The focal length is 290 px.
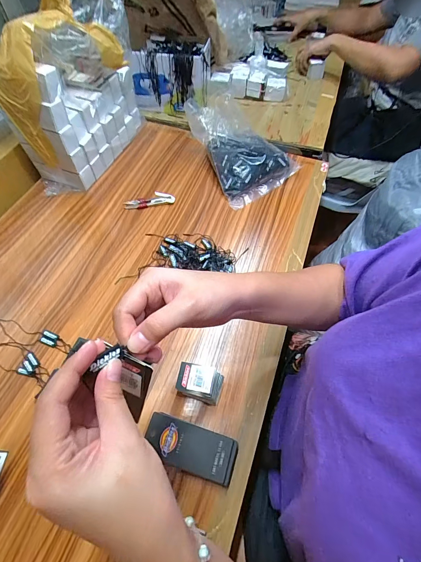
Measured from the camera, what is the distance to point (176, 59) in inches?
26.08

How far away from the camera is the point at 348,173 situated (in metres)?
1.113

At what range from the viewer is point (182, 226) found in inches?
22.64

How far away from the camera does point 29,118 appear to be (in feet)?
1.699

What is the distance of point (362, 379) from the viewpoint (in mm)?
236

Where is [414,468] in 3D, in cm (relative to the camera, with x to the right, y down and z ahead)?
(13.1, 12.1, 18.3)

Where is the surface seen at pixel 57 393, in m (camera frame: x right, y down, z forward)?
(-0.084, 0.062, 0.157)

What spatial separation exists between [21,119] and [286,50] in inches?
36.36

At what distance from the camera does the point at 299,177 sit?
65.2 centimetres

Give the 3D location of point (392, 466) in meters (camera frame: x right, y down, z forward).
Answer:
(0.124, 0.125, 0.194)

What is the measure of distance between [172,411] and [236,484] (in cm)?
11.9

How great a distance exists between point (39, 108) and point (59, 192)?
0.170 meters

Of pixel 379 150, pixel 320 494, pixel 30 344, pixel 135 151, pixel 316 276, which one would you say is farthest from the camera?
pixel 379 150

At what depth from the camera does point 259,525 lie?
0.414 metres

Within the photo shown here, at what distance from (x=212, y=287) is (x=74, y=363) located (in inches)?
4.33

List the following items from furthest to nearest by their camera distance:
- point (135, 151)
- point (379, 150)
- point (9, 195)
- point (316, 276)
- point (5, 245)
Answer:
point (379, 150)
point (135, 151)
point (9, 195)
point (5, 245)
point (316, 276)

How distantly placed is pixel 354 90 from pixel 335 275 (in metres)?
1.724

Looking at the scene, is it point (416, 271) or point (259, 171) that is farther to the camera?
point (259, 171)

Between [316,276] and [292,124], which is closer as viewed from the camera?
[316,276]

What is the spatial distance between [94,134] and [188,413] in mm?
579

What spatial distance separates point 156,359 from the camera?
0.724 feet

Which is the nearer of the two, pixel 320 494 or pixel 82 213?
pixel 320 494

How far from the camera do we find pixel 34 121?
52.0cm
